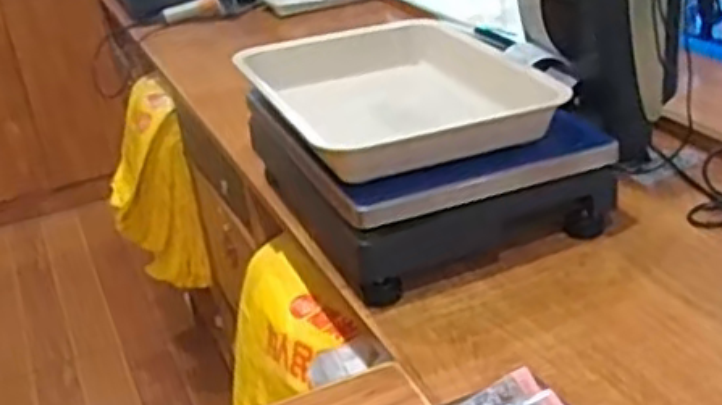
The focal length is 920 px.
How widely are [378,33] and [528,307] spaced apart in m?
0.41

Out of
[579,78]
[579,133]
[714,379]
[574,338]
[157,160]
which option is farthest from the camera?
[157,160]

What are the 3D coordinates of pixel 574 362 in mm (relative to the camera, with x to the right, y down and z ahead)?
(171, 128, 736)

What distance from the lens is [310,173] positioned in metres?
0.86

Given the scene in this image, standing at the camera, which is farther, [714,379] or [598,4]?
[598,4]

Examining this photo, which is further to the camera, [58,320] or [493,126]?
[58,320]

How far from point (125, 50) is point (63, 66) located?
65.2 centimetres

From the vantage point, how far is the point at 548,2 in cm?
95.7

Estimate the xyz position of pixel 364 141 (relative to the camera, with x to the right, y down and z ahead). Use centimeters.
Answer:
(0.3, -6.1, 91.5)

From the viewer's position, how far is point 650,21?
92.0cm

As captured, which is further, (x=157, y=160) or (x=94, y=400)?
(x=94, y=400)

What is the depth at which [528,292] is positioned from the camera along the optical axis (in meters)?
0.83

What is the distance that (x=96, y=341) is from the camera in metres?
2.17

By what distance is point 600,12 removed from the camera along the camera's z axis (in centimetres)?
92.3

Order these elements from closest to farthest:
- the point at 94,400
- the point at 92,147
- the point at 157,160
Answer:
1. the point at 157,160
2. the point at 94,400
3. the point at 92,147

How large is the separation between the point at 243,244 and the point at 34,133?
152.6 cm

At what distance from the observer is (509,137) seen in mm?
841

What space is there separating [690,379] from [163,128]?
108.8cm

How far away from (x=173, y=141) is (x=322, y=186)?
2.569 feet

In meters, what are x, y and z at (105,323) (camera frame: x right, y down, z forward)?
(-0.606, 0.287, 2.225)

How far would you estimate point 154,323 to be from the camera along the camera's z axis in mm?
2213

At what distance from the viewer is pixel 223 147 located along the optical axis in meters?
1.21

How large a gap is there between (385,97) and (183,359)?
1267mm
